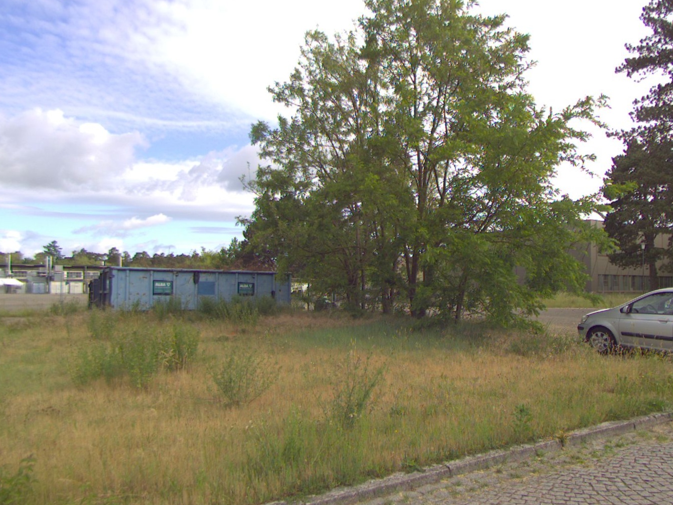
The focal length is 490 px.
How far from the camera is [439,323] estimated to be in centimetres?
1225

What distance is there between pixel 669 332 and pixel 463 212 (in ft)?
16.7

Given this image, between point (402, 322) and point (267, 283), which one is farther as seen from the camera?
point (267, 283)

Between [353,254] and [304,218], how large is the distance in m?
2.06

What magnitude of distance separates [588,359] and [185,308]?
12.3 meters

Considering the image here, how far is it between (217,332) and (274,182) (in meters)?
4.77

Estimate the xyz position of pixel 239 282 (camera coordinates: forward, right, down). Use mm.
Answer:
(18743, -3645, 1088)

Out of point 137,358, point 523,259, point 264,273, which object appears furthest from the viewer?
point 264,273

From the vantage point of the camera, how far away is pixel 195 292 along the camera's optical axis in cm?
1786

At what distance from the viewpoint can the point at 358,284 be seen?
15.6 m

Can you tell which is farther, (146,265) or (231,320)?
(146,265)

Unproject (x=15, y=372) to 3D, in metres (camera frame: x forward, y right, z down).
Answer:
(8.34, -5.28, 1.91)

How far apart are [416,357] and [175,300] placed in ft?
31.7

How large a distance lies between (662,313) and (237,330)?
9.53 meters

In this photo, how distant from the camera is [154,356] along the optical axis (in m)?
8.21

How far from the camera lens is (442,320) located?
12072 mm

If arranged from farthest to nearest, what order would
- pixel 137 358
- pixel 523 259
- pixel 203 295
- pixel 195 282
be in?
pixel 195 282, pixel 203 295, pixel 523 259, pixel 137 358

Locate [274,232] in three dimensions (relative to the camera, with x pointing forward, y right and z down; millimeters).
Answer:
(14739, -1827, -573)

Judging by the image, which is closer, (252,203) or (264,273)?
(252,203)

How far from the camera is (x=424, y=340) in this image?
10724mm

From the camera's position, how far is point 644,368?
7.38 m

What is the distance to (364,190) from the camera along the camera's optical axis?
434 inches

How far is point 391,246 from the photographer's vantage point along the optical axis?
13.4 meters
